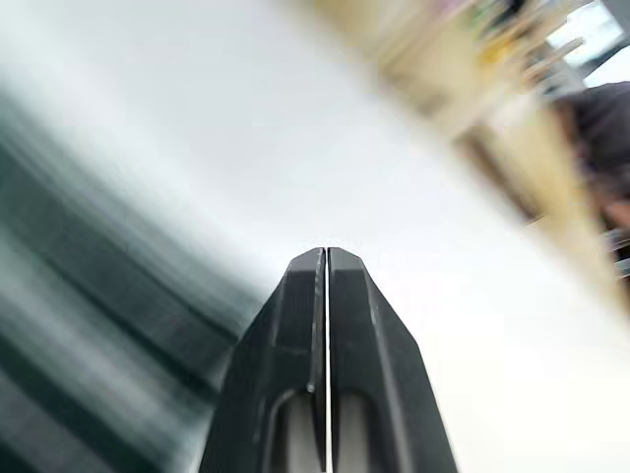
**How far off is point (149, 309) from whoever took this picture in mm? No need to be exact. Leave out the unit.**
122

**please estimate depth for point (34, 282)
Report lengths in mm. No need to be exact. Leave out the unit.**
106

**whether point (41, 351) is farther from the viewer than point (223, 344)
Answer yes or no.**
No

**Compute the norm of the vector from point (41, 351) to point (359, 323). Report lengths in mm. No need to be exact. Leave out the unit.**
107

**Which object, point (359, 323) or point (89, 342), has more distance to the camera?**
point (89, 342)

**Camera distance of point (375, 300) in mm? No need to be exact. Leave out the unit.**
69

